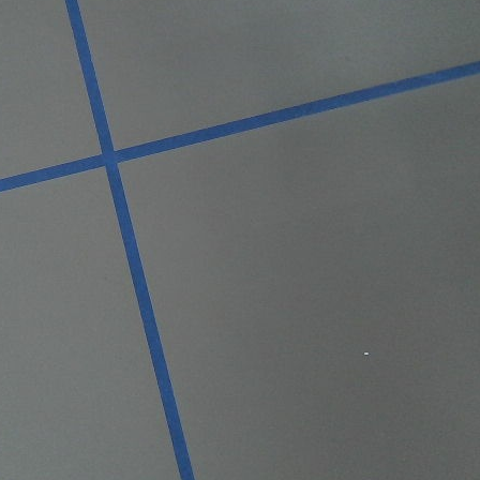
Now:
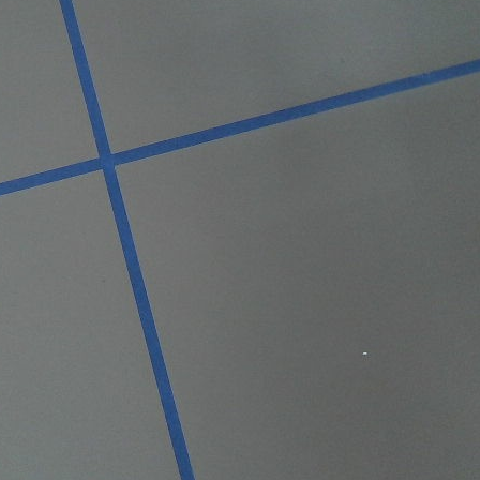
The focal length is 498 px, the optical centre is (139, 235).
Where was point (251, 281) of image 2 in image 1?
[253, 280]
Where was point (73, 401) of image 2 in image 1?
[73, 398]
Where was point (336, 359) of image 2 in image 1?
[338, 359]
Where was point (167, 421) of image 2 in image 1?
[167, 419]
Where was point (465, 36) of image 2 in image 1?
[472, 37]
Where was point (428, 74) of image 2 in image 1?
[433, 74]
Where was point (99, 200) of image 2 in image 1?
[101, 197]
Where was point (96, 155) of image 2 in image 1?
[99, 152]
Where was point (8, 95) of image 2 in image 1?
[10, 91]
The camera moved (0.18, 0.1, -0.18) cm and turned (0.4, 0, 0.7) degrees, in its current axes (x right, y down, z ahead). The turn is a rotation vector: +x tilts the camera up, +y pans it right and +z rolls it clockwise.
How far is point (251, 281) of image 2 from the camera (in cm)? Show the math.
Same point in image 1: (253, 280)
Lens distortion: small
Corrected for the turn = (253, 280) rotated by (-0.4, 0, -0.7) degrees = (254, 282)
Shift in x = 254 - 251 = 3 px, too small to triangulate
Estimated depth ~ 39.0 cm
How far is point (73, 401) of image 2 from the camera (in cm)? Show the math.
Same point in image 1: (73, 398)
Lens distortion: small
Corrected for the turn = (73, 398) rotated by (-0.4, 0, -0.7) degrees = (75, 403)
Shift in x = 75 - 73 = 2 px, too small to triangulate
Estimated depth ~ 38.6 cm
